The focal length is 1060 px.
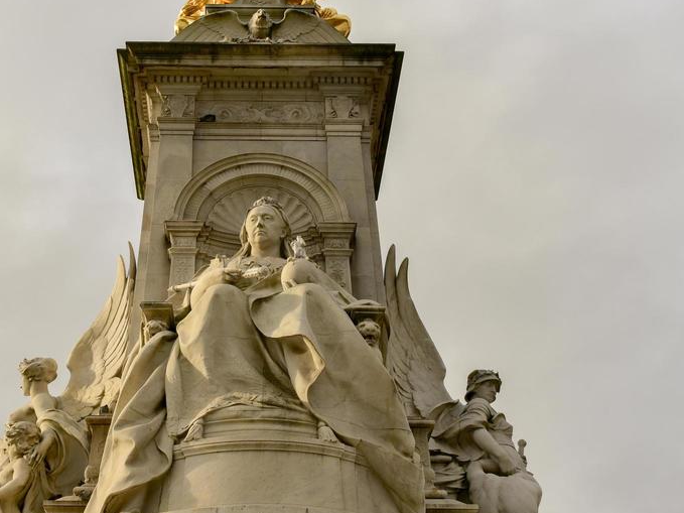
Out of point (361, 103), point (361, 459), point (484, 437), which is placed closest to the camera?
point (361, 459)

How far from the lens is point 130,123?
60.4 feet

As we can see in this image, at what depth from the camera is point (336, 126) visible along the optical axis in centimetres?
1649

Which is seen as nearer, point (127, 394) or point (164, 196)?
point (127, 394)

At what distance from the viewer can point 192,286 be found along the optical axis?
491 inches

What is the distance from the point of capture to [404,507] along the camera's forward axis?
1115 cm

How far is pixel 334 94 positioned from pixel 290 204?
2116mm

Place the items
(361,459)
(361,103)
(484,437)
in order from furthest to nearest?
1. (361,103)
2. (484,437)
3. (361,459)

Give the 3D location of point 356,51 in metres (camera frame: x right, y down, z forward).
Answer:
(0.21, -3.18, 16.71)

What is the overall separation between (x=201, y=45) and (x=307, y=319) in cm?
675

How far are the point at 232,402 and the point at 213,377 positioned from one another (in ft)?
1.39

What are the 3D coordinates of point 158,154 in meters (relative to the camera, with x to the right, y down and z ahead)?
(-2.77, -1.54, 15.96)

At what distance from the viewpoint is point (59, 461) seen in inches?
515

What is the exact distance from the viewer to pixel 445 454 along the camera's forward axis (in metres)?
14.0

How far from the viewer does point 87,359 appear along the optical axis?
49.1 ft

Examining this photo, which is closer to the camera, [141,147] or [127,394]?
[127,394]

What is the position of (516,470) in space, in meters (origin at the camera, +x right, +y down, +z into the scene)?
(2.25, 2.77, 13.90)

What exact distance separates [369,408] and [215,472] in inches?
72.4

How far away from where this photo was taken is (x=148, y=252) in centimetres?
1501

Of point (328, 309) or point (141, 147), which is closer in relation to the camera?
point (328, 309)

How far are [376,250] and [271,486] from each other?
5.72 m

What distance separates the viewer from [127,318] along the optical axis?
14.7 metres

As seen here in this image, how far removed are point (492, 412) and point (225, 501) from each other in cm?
551
